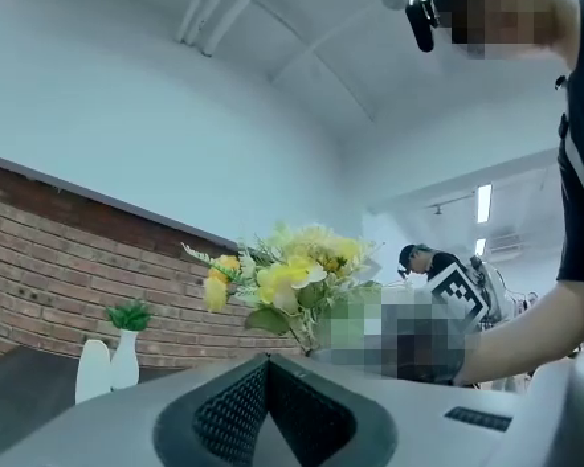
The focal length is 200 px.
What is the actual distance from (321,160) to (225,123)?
99.8cm

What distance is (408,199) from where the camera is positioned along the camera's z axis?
68.50 inches

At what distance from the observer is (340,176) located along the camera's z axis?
6.940 ft

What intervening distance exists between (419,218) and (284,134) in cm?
314.3

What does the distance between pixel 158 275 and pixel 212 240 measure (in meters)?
0.331

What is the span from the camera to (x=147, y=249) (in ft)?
2.617

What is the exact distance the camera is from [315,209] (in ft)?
5.278

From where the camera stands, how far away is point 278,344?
3.927ft

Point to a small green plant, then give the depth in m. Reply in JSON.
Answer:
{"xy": [127, 316], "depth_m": 0.468}

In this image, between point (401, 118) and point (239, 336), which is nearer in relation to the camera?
point (239, 336)

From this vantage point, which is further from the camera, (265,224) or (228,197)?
(265,224)

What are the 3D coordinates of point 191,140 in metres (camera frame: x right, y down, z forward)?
(-0.529, -0.518, 0.968)

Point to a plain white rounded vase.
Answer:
[93, 371]

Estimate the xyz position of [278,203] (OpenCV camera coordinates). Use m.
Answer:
(-0.086, -0.203, 1.320)

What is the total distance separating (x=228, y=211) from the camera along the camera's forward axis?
1.027m

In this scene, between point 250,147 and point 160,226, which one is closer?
point 160,226

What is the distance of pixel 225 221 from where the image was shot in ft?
3.275

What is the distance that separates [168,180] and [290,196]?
2.690ft

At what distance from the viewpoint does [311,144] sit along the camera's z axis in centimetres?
185.7
